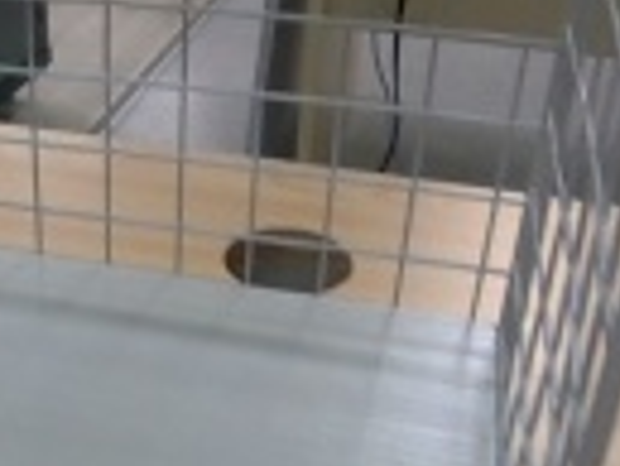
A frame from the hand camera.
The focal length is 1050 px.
<question>How far from the camera would you say the surface at (170,415) is in m?</question>
<answer>0.301</answer>
<question>what depth is the surface at (84,453) at
Measure in m.</question>
<answer>0.285</answer>
<question>How far back from the lens is the surface at (343,391) in m?</question>
<answer>0.317</answer>
<question>what depth is the surface at (430,449) at
Measure in m.</question>
<answer>0.299</answer>
<question>Say how far the surface at (233,194) is from the surface at (84,453). Measure in m.</question>
<answer>0.183</answer>
<question>I want to know how far the surface at (257,276) is from the camera. Measure in m.</question>
<answer>0.390</answer>
<question>I need to know if the surface at (189,362) is closer than 0.4m to the camera. (Y/N)</question>
<answer>Y.</answer>
<question>The surface at (233,194) is less than 0.2m from camera, true? (Y/N)</question>
<answer>N.</answer>
